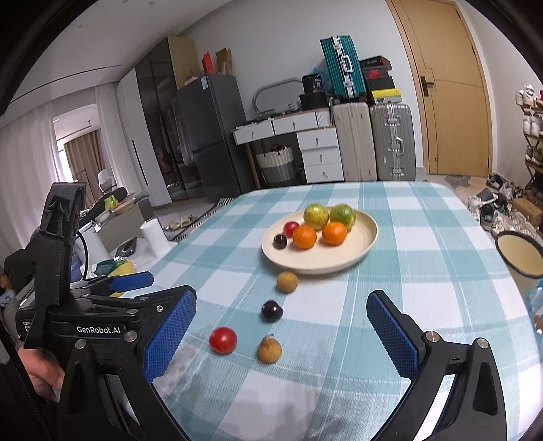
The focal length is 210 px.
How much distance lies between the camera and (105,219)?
3.419 ft

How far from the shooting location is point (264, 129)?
1.847m

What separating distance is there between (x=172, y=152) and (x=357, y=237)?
10.487ft

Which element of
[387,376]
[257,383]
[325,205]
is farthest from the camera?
[325,205]

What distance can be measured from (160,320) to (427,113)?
111.92 inches

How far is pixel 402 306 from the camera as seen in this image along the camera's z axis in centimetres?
21.3

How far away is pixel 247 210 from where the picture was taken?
0.606 metres

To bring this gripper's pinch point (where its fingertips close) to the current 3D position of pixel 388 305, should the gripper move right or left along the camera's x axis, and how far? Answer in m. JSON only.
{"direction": "right", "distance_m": 0.051}

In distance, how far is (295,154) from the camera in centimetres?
205.7

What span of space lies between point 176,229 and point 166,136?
1.656 metres

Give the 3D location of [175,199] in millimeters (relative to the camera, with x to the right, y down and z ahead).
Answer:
(-1827, -619, 3259)

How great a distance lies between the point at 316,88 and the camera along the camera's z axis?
1.480 meters

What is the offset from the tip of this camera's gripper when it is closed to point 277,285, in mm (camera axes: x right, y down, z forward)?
(-6, 34, 157)

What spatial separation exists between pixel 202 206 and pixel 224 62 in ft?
6.707

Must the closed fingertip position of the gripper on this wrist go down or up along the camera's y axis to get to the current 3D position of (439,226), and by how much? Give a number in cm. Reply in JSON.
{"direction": "up", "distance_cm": 5.2}

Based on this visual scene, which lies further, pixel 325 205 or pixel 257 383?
pixel 325 205

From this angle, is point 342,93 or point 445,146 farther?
point 445,146

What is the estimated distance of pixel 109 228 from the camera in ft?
3.298

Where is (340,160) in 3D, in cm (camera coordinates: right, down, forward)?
(53.7, -66.6, 173.4)

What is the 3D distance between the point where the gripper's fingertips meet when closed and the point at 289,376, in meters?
0.117

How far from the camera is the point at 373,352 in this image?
0.576ft

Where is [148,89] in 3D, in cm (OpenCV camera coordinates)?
(-204.5, -224.4, 213.1)

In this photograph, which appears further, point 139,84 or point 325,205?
point 139,84

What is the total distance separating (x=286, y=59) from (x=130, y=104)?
8.677ft

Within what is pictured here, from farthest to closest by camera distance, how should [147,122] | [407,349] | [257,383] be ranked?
[147,122], [257,383], [407,349]

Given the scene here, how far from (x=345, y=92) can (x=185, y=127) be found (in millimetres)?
1979

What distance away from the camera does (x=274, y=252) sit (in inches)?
14.47
